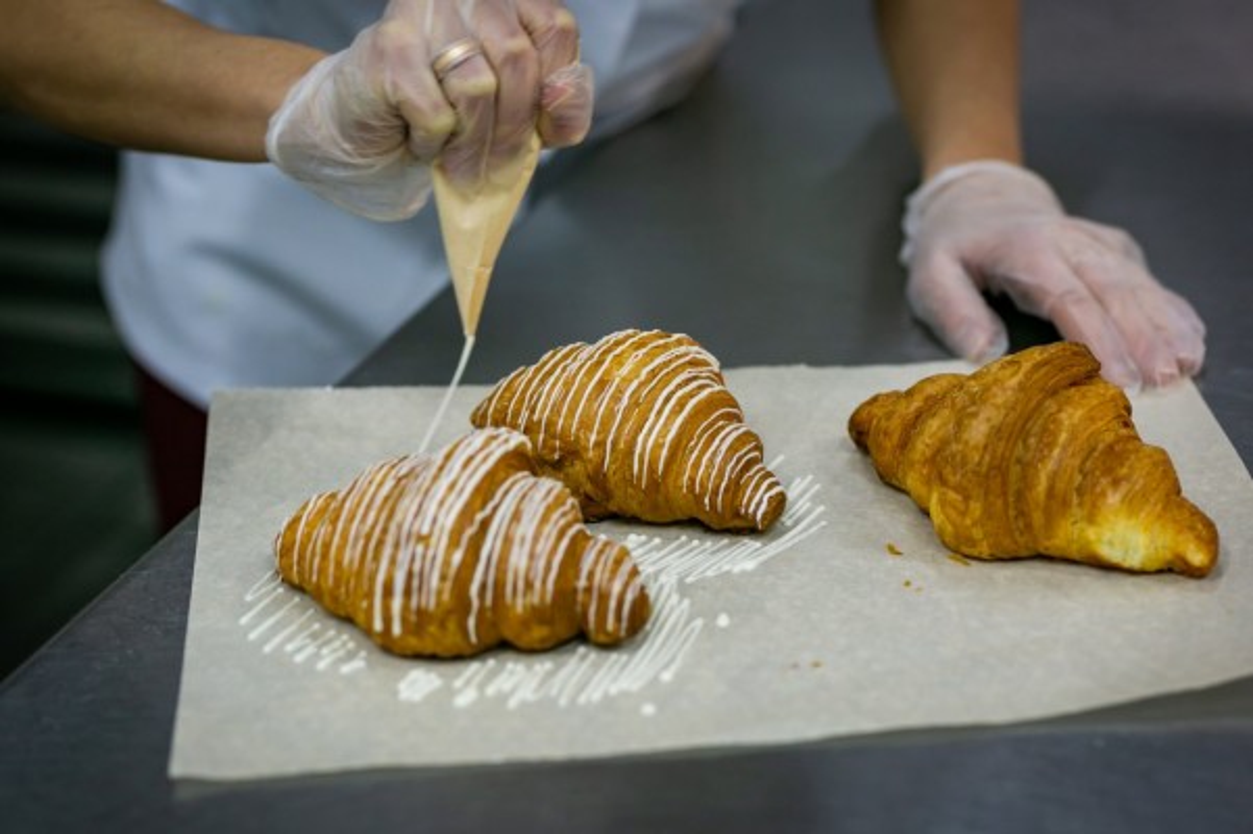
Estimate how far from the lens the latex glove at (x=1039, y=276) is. 103 cm from the camera.
